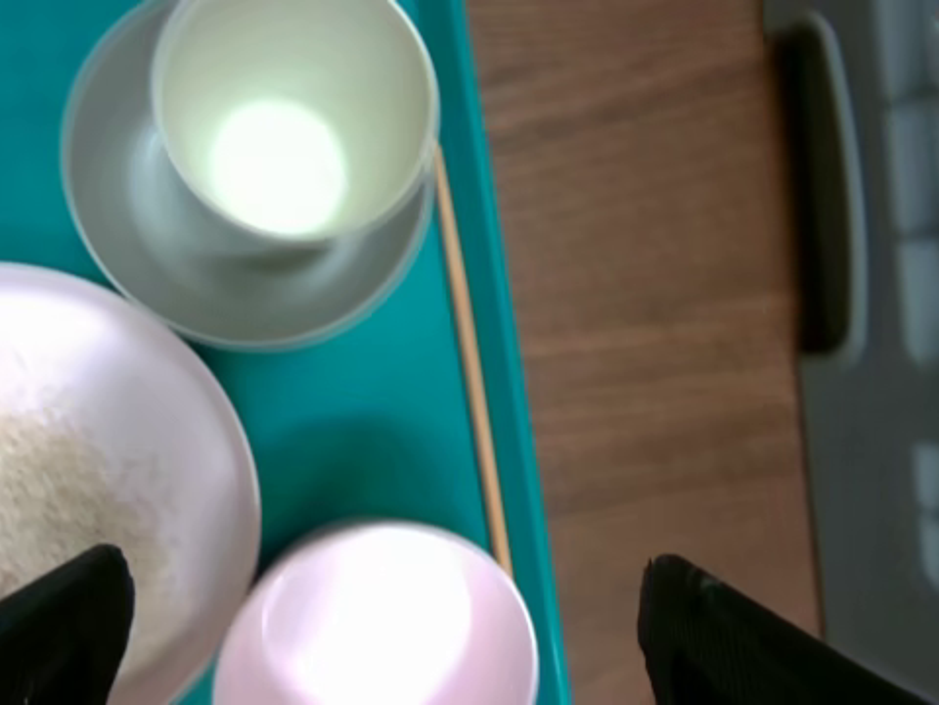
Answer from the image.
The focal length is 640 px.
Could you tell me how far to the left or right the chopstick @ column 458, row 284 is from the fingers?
3.0 cm right.
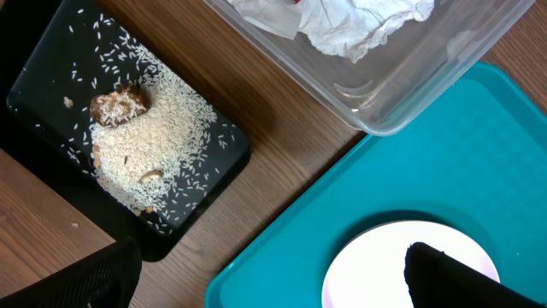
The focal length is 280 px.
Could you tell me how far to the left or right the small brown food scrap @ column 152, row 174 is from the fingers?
14.1 cm left.
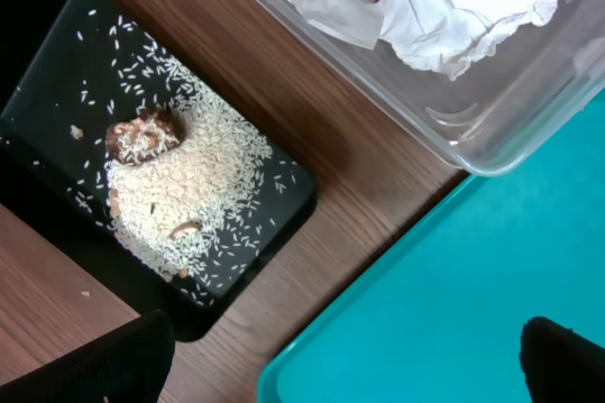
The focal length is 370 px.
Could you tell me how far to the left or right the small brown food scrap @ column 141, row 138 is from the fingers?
16.2 cm left.
